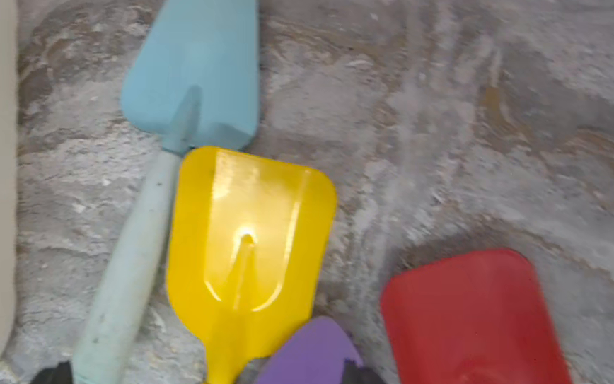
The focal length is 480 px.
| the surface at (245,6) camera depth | 9.0 inches |
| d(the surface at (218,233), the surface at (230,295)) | 1.1 inches |
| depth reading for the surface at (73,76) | 9.6 inches |
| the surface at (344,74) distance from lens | 9.7 inches |
